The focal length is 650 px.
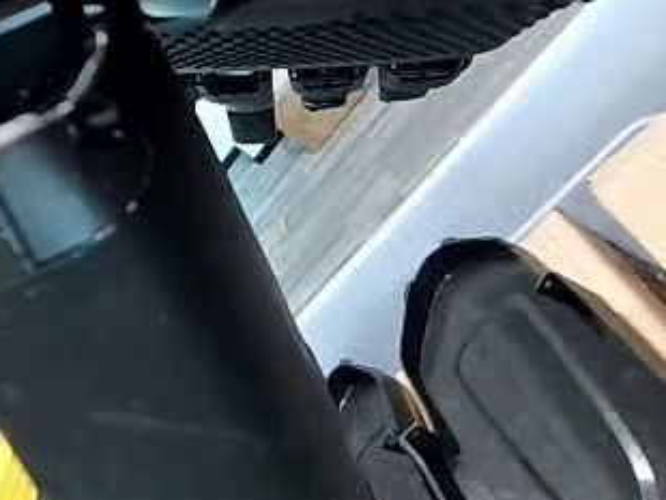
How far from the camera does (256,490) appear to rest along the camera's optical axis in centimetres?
7.2

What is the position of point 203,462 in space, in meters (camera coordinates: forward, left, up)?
(0.068, 0.014, -0.023)

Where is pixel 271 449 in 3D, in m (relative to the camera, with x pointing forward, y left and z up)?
(0.072, 0.007, -0.022)

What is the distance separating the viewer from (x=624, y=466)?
0.326m

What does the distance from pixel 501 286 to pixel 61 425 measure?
16.02 inches

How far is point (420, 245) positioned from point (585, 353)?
0.181 metres

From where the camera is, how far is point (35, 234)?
0.175 feet

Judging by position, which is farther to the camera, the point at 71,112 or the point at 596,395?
the point at 596,395

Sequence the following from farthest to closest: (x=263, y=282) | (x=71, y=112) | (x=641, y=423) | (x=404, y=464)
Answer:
1. (x=404, y=464)
2. (x=641, y=423)
3. (x=263, y=282)
4. (x=71, y=112)

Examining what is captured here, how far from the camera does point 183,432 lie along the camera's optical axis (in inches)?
2.58

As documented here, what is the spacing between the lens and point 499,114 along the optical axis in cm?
48.8

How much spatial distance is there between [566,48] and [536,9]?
1.430ft

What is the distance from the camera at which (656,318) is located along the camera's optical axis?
390 millimetres

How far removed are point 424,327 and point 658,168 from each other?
184mm

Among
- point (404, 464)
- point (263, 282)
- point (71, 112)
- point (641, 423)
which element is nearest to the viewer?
point (71, 112)

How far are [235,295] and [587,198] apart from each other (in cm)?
45.7

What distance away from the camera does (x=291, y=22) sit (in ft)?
0.219

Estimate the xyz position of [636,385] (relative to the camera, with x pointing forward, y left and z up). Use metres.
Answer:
(0.338, -0.146, -0.066)

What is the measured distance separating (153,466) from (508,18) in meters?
0.060

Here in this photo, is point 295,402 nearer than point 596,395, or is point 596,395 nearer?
point 295,402

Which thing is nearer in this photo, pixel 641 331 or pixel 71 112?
pixel 71 112

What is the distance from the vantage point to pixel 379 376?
1.675ft

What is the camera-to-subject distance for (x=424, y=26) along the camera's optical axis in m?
0.072
